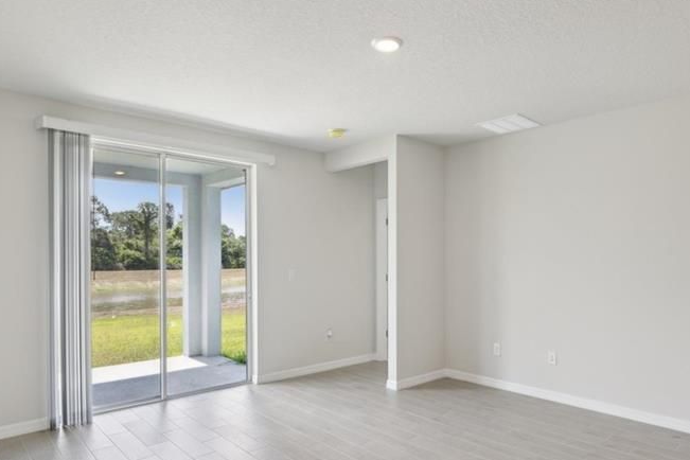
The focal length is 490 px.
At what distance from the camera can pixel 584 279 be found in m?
4.25

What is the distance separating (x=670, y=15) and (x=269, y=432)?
149 inches

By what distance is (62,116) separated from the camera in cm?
427

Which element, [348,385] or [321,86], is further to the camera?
[348,385]

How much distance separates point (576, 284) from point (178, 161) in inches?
159

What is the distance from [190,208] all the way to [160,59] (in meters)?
2.08

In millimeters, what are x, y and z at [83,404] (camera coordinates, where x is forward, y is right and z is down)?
(4132, -2163, 1467)

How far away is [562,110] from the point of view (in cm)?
418

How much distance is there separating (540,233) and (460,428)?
2057 mm

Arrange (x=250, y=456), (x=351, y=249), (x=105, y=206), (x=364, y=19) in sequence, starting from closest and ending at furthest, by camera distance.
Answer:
(x=364, y=19)
(x=250, y=456)
(x=105, y=206)
(x=351, y=249)

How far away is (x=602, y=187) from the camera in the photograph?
4183 mm

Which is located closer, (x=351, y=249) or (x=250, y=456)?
(x=250, y=456)

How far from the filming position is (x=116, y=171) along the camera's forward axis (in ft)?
15.3

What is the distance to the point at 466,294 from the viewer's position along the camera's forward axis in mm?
5300

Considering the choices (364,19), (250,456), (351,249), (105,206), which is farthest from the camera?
(351,249)

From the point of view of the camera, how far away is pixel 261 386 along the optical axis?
5.20 meters

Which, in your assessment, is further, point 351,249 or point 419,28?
point 351,249

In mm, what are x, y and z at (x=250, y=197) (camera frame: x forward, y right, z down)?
(5533, -1021, -336)

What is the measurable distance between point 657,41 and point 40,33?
357 cm

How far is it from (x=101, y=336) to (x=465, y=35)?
3.89 meters

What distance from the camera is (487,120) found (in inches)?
178

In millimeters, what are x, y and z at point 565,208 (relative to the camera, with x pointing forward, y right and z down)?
(4449, 2083, -196)

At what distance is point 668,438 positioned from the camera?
3388 millimetres
